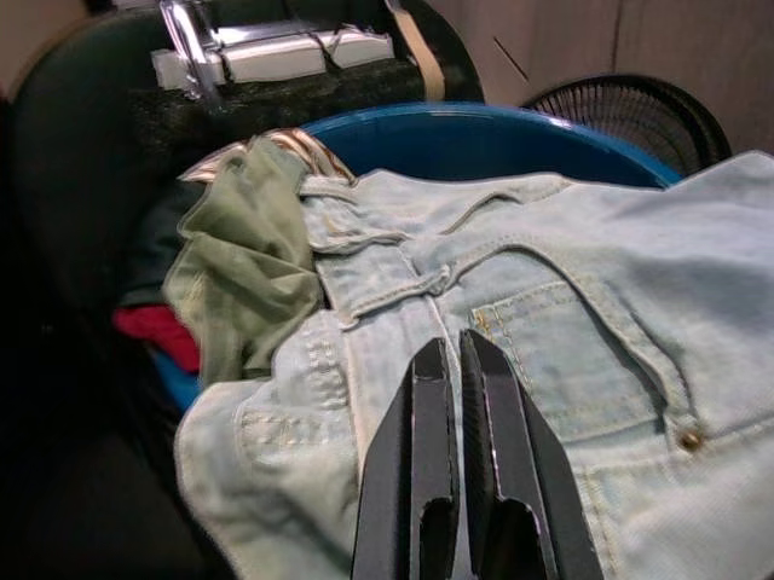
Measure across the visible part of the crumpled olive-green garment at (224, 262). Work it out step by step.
Real size ~ 6.9 cm
Edge pixels: (169, 269), (311, 252)
Size in the image = sqrt((311 - 169)**2 + (269 - 252)**2) = 143 px
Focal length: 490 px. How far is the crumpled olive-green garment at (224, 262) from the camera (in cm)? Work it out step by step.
Depth = focal length * real size / size in the image = 490 * 6.9 / 143 = 23.6 cm
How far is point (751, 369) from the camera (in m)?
0.160
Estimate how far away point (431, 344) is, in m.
0.105
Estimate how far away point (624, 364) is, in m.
0.177
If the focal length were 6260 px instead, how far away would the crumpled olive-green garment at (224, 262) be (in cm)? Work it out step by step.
Depth = focal length * real size / size in the image = 6260 * 6.9 / 143 = 302.1 cm
